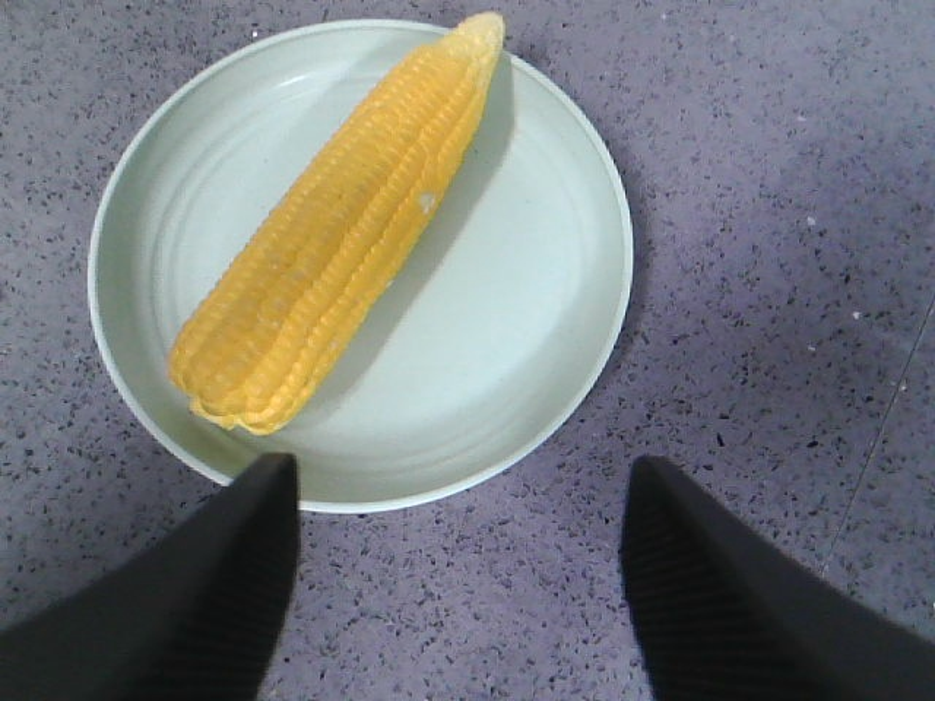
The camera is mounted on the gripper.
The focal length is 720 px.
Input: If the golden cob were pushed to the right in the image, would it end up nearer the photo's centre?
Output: Yes.
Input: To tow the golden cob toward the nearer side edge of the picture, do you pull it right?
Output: No.
